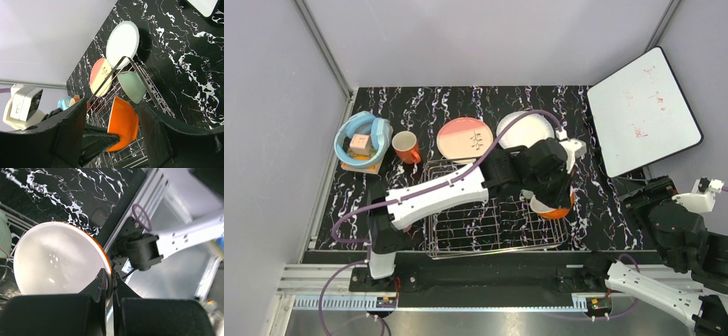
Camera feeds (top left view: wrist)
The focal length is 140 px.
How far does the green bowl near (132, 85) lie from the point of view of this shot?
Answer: approx. 0.410 m
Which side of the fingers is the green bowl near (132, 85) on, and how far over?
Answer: right: 0.059 m
